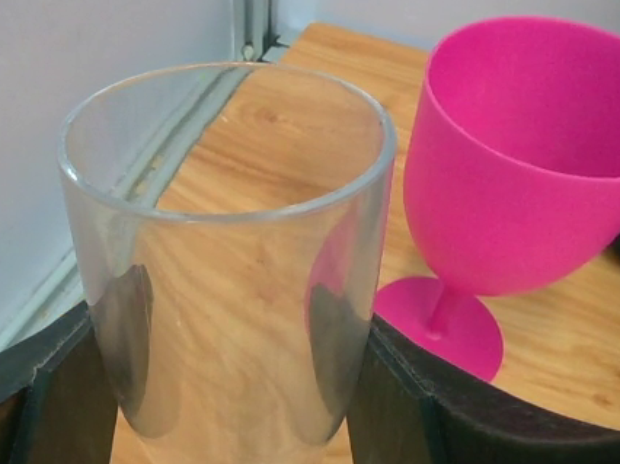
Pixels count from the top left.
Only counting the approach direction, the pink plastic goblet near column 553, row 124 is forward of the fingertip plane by 9.8 cm.
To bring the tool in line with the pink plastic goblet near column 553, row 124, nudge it right.
